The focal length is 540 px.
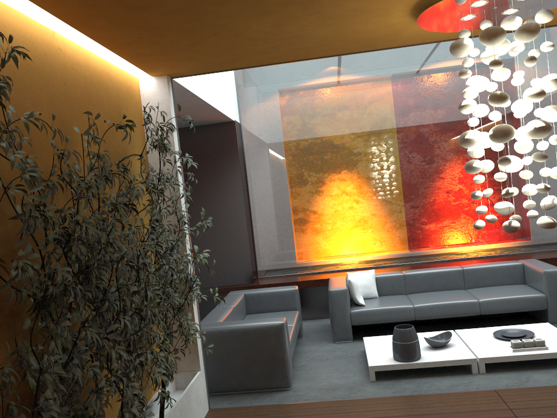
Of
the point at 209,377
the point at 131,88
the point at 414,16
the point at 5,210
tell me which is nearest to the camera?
the point at 5,210

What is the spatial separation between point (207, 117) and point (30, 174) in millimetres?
4959

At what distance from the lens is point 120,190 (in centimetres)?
323

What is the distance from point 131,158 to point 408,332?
2.99m

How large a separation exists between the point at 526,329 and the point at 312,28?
3925 millimetres

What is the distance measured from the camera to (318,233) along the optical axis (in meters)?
8.23

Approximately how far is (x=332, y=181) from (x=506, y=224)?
4.94 metres

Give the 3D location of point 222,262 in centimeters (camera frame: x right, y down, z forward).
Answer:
(-82, 80, 792)

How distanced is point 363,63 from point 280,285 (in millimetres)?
3527

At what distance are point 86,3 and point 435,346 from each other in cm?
441

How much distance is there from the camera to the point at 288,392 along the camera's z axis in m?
5.06

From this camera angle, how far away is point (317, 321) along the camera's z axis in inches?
304

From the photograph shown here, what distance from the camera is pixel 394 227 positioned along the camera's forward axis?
812 cm

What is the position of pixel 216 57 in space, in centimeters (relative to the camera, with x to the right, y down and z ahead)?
(-49, -120, 428)

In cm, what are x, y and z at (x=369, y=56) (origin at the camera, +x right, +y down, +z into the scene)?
(136, -228, 806)

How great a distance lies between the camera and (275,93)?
8.23 m

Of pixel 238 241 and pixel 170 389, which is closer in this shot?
pixel 170 389

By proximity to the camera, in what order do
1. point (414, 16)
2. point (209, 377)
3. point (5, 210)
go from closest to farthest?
point (5, 210), point (414, 16), point (209, 377)

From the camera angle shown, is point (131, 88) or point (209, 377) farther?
point (209, 377)

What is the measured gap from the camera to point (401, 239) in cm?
811

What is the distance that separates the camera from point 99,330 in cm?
284

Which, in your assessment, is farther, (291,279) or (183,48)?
(291,279)

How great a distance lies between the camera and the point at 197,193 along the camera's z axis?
312 inches
